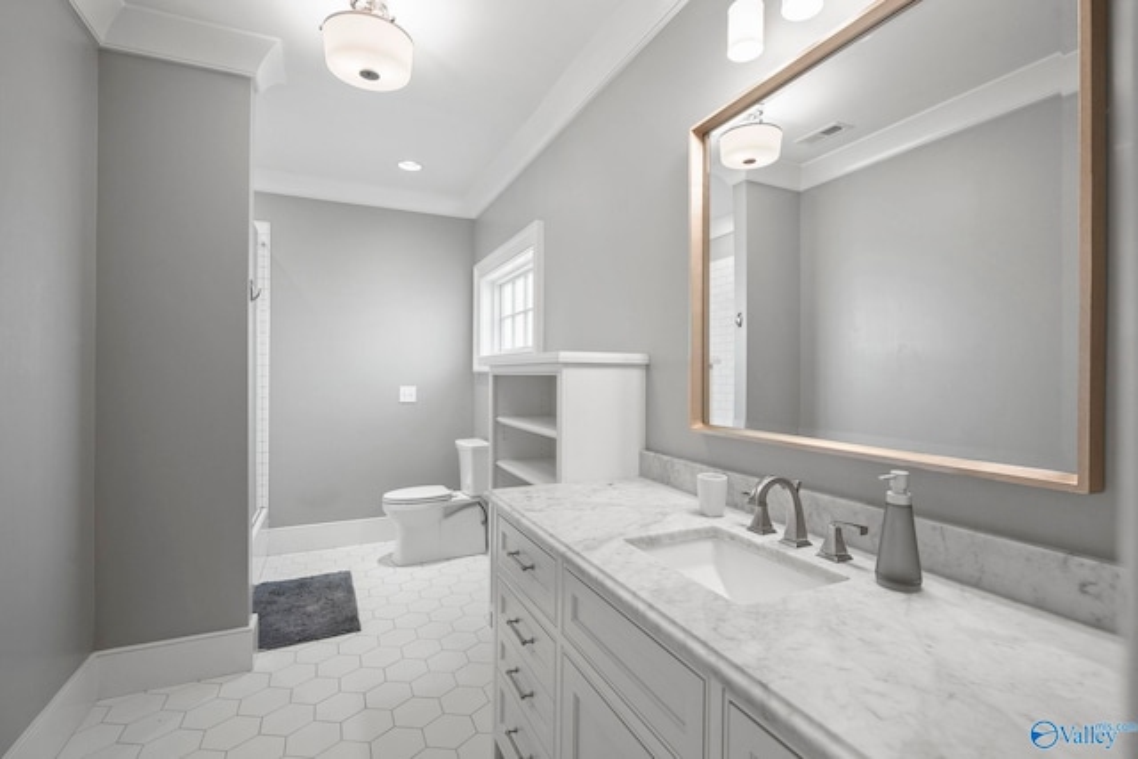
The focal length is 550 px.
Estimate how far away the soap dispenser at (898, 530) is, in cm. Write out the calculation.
Opposite edges: (898, 469), (898, 591)
Real size: about 21.7 cm
Apparent size = 591 - 469 = 122 px
Distance from the camera = focal length * real size / apparent size = 550 * 21.7 / 122 = 97.8 cm
